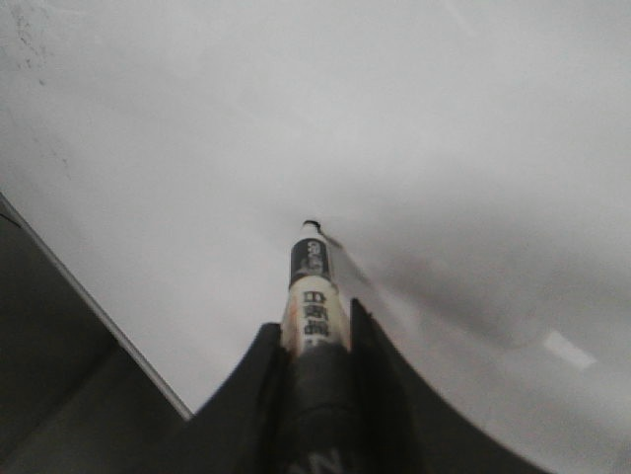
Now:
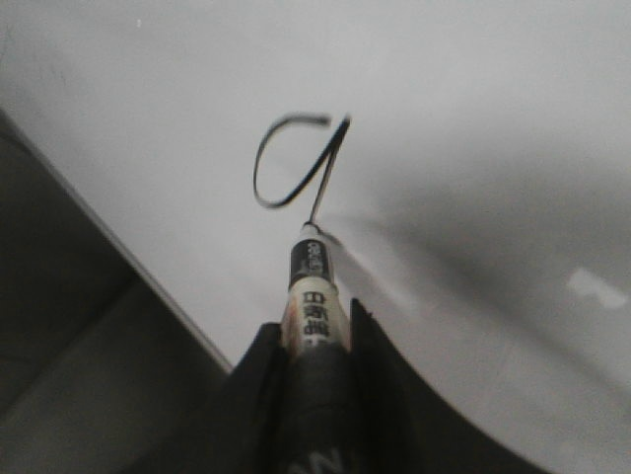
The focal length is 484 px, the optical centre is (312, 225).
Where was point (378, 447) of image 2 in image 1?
on the gripper
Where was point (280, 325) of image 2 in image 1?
on the gripper
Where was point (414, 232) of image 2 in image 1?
[385, 310]
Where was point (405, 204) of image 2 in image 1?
[377, 287]
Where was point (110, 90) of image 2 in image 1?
[111, 178]
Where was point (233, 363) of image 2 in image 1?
hidden
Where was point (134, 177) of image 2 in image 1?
[129, 255]
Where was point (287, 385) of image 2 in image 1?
on the gripper
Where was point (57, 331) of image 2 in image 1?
[33, 404]
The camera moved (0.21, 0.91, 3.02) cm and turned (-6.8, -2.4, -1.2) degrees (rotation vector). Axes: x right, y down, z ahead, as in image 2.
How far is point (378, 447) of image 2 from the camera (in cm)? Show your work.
Match in image 1: it moves with the camera, so can't triangulate
Depth by eye ≈ 6.7 cm
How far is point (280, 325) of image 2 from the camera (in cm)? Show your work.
Match in image 1: it moves with the camera, so can't triangulate
Depth by eye ≈ 11.2 cm
